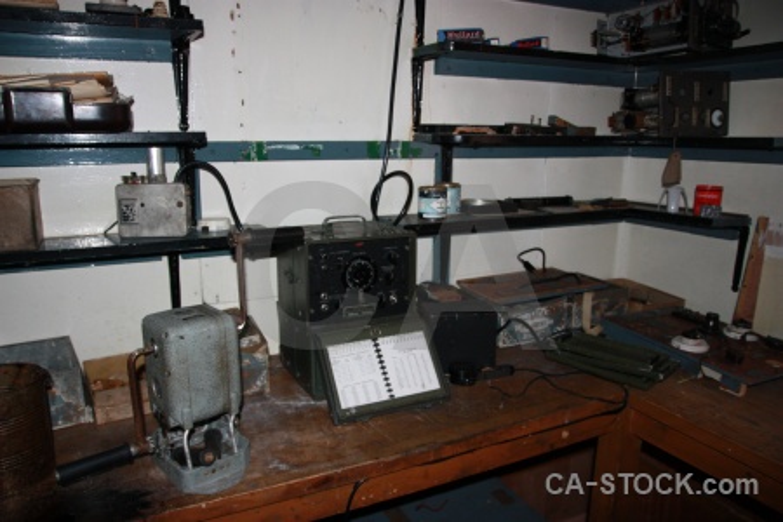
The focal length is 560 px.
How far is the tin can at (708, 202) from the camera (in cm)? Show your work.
Endpoints: (708, 184), (708, 215)
Real size ≈ 11.5 cm
Size in the image = 215 - 184 = 31 px
Distance from the camera = focal length * real size / size in the image = 560 * 11.5 / 31 = 207.7 cm
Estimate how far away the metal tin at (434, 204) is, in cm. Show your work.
Endpoints: (432, 185), (432, 219)
Real size ≈ 11.5 cm
Size in the image = 219 - 185 = 34 px
Distance from the camera = focal length * real size / size in the image = 560 * 11.5 / 34 = 189.4 cm
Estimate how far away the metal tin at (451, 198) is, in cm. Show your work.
Endpoints: (449, 182), (457, 214)
Real size ≈ 11.6 cm
Size in the image = sqrt((457 - 449)^2 + (214 - 182)^2) = 33 px
Distance from the camera = focal length * real size / size in the image = 560 * 11.6 / 33 = 196.8 cm
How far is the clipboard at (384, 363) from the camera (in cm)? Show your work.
Endpoints: (325, 383), (436, 356)
Real size ≈ 31.6 cm
Size in the image = sqrt((436 - 325)^2 + (383 - 356)^2) = 114 px
Distance from the camera = focal length * real size / size in the image = 560 * 31.6 / 114 = 155.2 cm
